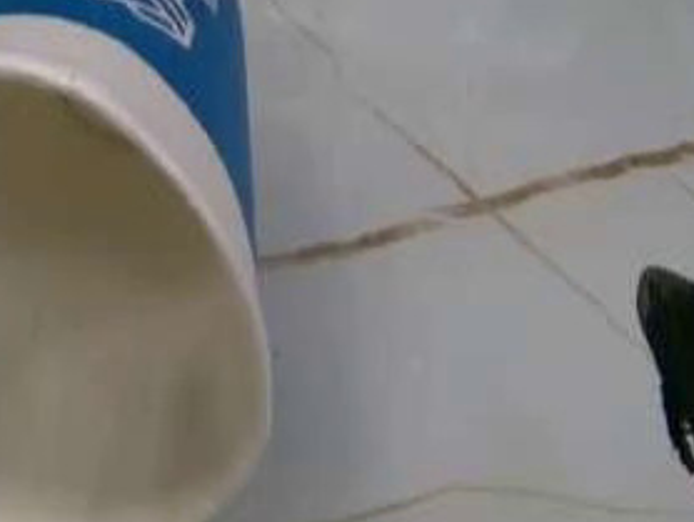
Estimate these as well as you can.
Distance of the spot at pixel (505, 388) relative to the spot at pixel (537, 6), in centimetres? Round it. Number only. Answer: 13
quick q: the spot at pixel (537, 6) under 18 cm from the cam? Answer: no
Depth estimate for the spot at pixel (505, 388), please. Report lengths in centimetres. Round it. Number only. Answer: 19
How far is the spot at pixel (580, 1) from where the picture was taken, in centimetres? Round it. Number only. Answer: 28
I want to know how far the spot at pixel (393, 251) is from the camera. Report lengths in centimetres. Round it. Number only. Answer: 21
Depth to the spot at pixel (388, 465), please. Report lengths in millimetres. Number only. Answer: 173
